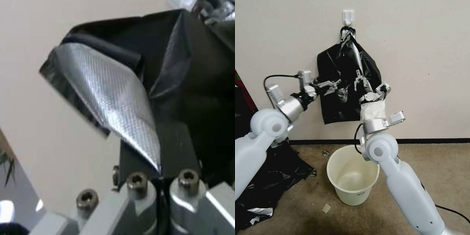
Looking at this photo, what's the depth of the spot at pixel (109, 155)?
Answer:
About 50.0 cm.
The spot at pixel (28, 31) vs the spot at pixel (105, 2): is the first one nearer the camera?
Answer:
No.
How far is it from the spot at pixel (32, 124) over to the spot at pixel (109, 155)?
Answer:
About 28.1 cm.
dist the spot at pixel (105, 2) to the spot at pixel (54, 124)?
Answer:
About 27.9 cm.
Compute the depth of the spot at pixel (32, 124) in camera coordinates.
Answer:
About 68.4 cm.
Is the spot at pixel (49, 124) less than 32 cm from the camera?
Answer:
No.
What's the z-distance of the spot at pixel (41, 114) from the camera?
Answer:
About 64.1 cm.
